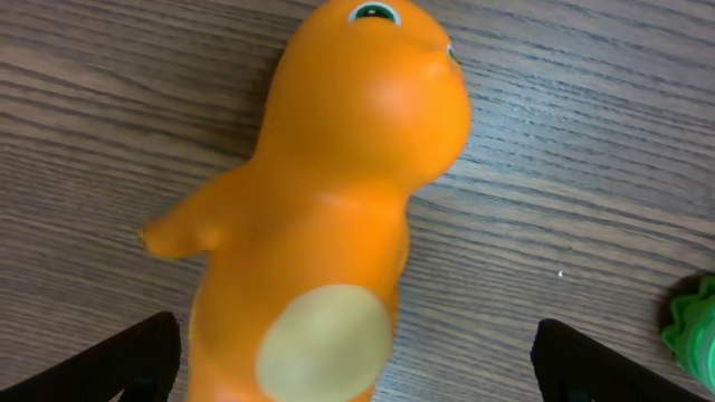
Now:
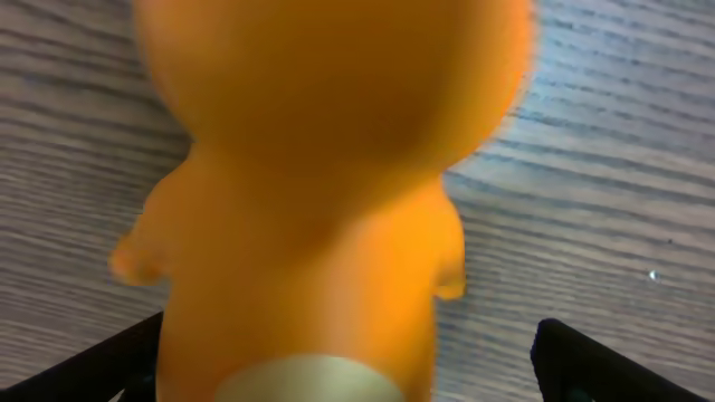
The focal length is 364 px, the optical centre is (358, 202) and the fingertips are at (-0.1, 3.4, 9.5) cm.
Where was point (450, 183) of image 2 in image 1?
[411, 203]
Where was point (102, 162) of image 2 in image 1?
[160, 183]
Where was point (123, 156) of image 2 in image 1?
[175, 180]
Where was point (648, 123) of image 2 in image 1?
[544, 163]
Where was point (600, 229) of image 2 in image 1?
[519, 238]
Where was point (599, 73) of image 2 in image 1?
[508, 129]
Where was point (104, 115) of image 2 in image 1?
[165, 150]
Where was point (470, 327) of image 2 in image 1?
[428, 314]
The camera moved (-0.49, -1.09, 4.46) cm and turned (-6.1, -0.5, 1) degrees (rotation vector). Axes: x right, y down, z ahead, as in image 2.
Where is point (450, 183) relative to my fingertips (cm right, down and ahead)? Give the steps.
In image 1: (411, 203)
Lens distortion: small
Without the rotation = (411, 203) rotated by (6.1, 0.5, -1) degrees = (414, 163)
Parallax in x = 414 - 450 = -36 px
Pixels from centre = 414 - 358 = 56 px
Depth = (focal length · move right - pixels from centre · move ahead) / parallax = (364 · (-0.49) - 56 · 4.46) / (-36) = (-178.36 - 249.76) / (-36) = -428.12 / (-36) = 11.9 cm
Right of the camera = (x - centre x) · depth / focal length = (450 - 358) · 11.9 / 364 = 3.0 cm
Down from the camera = (y - centre y) · depth / focal length = (183 - 202) · 11.9 / 364 = -0.6 cm
Offset = (right, down, depth) - fingertips = (3.0, -0.6, 11.9) - (-0.1, 3.4, 9.5) = (3.1, -4.0, 2.4) cm
Would the fingertips close on that exact spot? no
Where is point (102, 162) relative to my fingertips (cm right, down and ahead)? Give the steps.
In image 1: (160, 183)
Lens distortion: small
Without the rotation = (160, 183) rotated by (6.1, 0.5, -1) degrees = (161, 147)
Parallax in x = 161 - 102 = 59 px
Pixels from centre = 161 - 358 = -197 px
Depth = (focal length · move right - pixels from centre · move ahead) / parallax = (364 · (-0.49) - (-197) · 4.46) / 59 = (-178.36 - (-878.62)) / 59 = 700.26 / 59 = 11.9 cm
Right of the camera = (x - centre x) · depth / focal length = (102 - 358) · 11.9 / 364 = -8.4 cm
Down from the camera = (y - centre y) · depth / focal length = (162 - 202) · 11.9 / 364 = -1.3 cm
Offset = (right, down, depth) - fingertips = (-8.4, -1.3, 11.9) - (-0.1, 3.4, 9.5) = (-8.3, -4.7, 2.4) cm
Would the fingertips close on that exact spot? no
